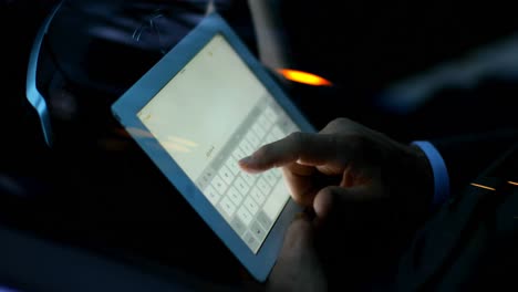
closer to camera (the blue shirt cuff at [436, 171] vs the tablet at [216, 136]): The tablet.
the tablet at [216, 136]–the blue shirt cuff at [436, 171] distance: 10.8 inches.
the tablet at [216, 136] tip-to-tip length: 9.2 inches.
